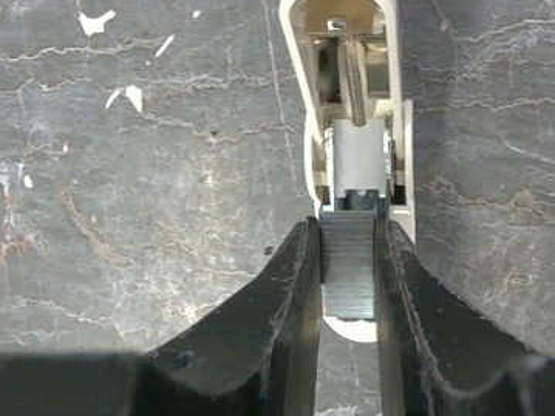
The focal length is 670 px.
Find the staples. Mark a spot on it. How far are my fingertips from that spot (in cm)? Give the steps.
Where the fingertips would meet: at (348, 235), depth ≈ 15.0 cm
Staples: at (348, 254), depth ≈ 14.1 cm
Ahead = object depth − fingertip depth = 14.1 − 15.0 = -0.9 cm
Right of the fingertips ≈ 0.0 cm
Down from the fingertips ≈ 0.3 cm
Total distance = √(ahead² + right² + down²) = √((-0.9)² + 0.0² + 0.3²) = 0.9 cm
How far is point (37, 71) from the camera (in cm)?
19.9
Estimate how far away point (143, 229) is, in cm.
19.7
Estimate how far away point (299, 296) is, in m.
0.099
